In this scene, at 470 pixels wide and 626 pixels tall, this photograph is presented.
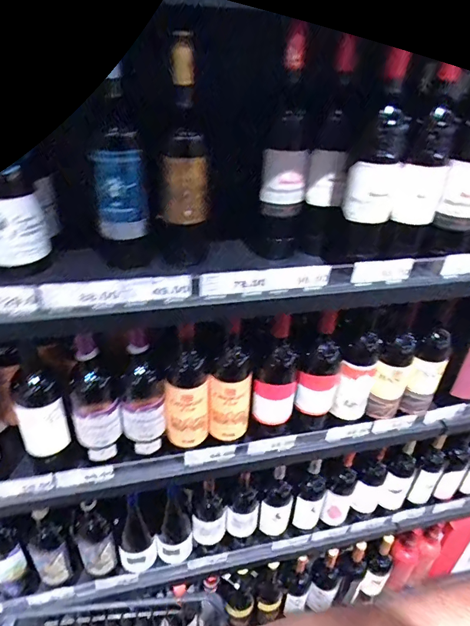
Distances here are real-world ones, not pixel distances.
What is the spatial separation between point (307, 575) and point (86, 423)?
819 millimetres

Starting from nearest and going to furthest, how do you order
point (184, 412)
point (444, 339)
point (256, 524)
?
point (184, 412), point (444, 339), point (256, 524)

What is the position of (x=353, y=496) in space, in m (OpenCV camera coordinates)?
(0.284, 0.441, 1.022)

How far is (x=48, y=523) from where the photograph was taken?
82.9 cm

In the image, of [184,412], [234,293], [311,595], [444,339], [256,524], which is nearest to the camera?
[234,293]

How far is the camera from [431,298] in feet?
2.199

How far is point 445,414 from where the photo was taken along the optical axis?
2.850 ft

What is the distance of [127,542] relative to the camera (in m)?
0.910

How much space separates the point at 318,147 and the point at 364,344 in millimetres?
346

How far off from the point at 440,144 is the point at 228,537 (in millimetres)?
914

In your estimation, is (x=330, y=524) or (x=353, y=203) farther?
(x=330, y=524)

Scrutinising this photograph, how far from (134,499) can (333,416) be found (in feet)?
1.405

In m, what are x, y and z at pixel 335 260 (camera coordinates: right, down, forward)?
(0.168, -0.087, 0.712)

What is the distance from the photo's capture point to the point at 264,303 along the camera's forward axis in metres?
0.624

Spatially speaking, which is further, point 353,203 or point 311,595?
point 311,595

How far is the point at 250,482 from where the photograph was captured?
91.5 cm

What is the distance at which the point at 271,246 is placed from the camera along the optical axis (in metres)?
0.679

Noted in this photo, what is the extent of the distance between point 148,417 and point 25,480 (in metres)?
0.222

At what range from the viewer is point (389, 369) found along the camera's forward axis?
2.518 feet

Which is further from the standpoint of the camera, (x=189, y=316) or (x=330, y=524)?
(x=330, y=524)

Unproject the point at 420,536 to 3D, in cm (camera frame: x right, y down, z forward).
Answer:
(52.8, 63.8, 121.4)

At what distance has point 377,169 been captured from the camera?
0.564 m

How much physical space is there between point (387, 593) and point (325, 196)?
1.151 metres
